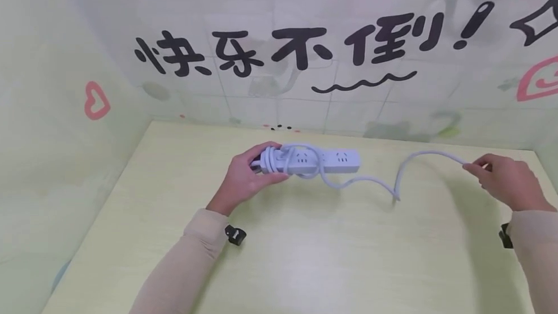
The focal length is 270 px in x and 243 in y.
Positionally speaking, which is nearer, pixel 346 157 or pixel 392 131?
pixel 346 157

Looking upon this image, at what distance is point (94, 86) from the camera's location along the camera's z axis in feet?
1.679

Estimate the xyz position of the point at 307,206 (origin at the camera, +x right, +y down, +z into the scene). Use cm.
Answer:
(6.3, 12.0, 60.2)

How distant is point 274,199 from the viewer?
613 mm

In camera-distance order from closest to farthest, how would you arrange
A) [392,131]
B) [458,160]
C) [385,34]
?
[385,34], [458,160], [392,131]

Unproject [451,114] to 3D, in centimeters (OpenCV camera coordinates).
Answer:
(38.4, -10.4, 60.4)

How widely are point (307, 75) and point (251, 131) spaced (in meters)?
0.266

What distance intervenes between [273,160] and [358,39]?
0.273 m

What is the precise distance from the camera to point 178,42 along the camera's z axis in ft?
1.614

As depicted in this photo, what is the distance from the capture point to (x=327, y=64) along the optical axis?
512 millimetres

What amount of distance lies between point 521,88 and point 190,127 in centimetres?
74.1

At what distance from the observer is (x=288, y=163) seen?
0.467 metres

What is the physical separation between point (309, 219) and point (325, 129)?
264mm

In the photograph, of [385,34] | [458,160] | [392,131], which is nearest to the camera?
[385,34]

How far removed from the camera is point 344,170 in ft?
1.558

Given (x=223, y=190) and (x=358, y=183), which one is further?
(x=358, y=183)

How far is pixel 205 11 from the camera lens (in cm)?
43.1

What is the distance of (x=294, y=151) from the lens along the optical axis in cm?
49.1

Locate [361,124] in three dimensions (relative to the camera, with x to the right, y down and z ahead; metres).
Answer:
(0.206, -0.090, 0.672)

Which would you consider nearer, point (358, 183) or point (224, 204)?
point (224, 204)

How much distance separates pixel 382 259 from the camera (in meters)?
0.526

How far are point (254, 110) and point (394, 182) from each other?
1.252ft

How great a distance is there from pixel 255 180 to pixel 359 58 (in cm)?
31.1
